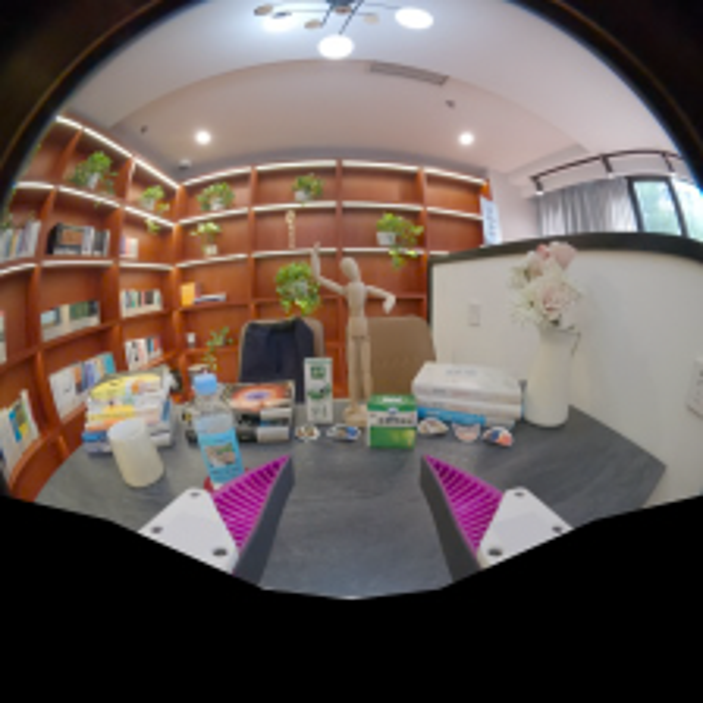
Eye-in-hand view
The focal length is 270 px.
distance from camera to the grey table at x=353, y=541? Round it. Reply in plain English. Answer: I'd say 25cm.
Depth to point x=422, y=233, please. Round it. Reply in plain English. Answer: Around 232cm.
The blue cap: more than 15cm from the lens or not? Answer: yes
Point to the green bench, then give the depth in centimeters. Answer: I can't find the green bench in this picture.
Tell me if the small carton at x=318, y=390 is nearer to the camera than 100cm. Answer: yes
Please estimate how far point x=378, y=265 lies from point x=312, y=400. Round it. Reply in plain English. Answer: Straight line: 216cm.
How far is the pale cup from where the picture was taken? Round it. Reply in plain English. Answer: Maybe 29cm.
